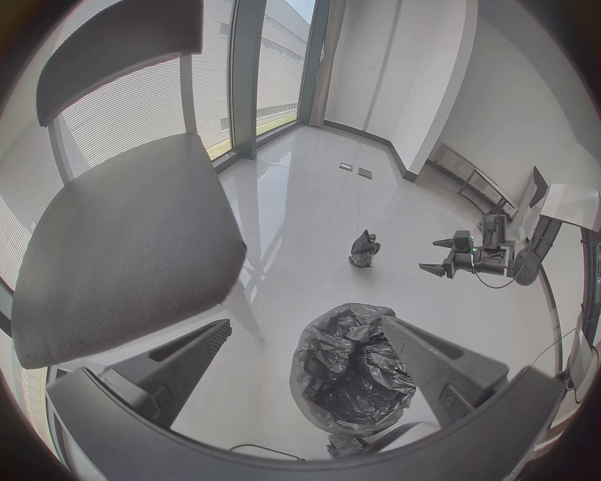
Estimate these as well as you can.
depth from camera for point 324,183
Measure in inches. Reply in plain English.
In camera coordinates, point 324,183 has a depth of 39.6 inches.
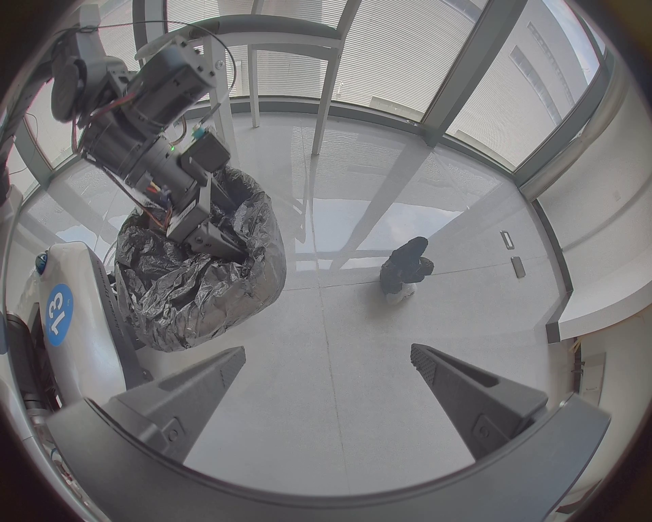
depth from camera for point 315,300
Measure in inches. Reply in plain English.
In camera coordinates, point 315,300 has a depth of 16.5 inches.
